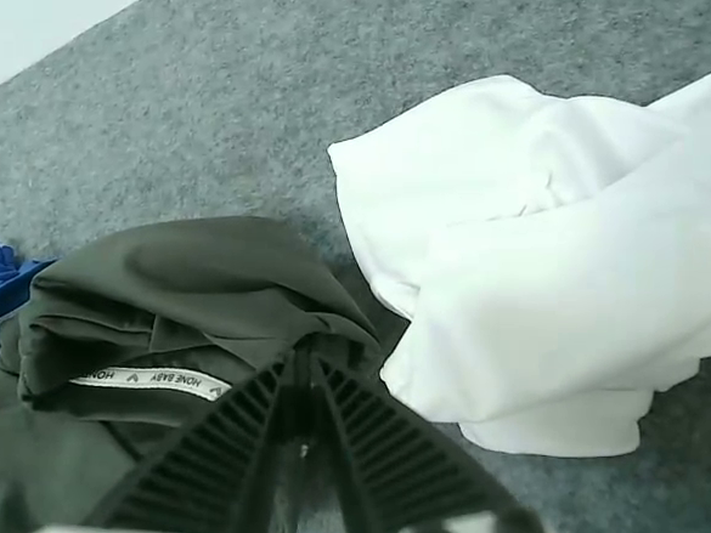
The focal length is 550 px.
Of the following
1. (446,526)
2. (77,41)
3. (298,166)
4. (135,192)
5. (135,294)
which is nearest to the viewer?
(446,526)

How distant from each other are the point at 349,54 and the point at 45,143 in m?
0.25

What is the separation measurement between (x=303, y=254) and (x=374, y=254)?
1.74 inches

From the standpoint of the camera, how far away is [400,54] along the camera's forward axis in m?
0.32

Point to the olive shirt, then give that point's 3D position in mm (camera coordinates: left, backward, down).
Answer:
(187, 278), at (65, -211, 5)

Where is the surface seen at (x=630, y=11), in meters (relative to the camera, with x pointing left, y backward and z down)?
(-0.137, -0.279, -0.127)

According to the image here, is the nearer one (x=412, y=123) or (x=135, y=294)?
(x=135, y=294)

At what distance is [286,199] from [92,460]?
16.6cm

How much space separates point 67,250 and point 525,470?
1.018ft

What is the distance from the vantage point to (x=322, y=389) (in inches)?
4.56

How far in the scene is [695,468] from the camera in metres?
0.20

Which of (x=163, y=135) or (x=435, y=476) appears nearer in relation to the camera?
(x=435, y=476)

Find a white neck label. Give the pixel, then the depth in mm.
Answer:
[151, 381], 222 mm

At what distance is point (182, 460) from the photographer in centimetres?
9.2

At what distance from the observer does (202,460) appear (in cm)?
9.2

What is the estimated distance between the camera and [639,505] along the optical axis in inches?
7.94

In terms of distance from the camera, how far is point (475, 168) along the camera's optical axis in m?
0.27

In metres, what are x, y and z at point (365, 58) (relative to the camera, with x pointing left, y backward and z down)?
(-0.006, -0.332, -0.125)

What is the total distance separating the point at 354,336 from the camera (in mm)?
216
